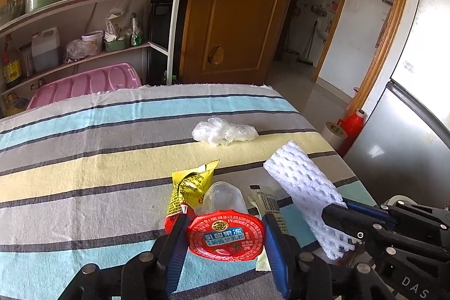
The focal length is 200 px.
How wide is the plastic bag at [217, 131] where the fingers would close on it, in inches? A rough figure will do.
About 1 in
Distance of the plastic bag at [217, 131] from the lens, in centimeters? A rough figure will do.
About 21 cm
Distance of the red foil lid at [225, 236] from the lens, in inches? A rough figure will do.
About 4 in
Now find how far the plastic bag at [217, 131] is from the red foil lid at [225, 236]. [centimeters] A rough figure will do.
About 13 cm
